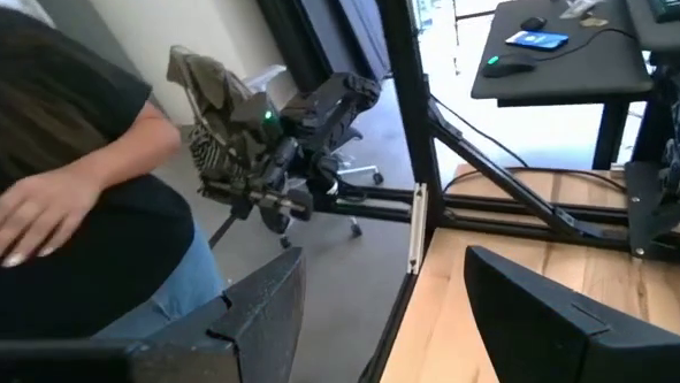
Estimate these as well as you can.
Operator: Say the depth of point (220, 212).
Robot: Close to 8.3 ft.
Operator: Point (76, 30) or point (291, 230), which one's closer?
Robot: That's point (291, 230).
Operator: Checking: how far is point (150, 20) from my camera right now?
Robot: Maybe 10.1 ft.
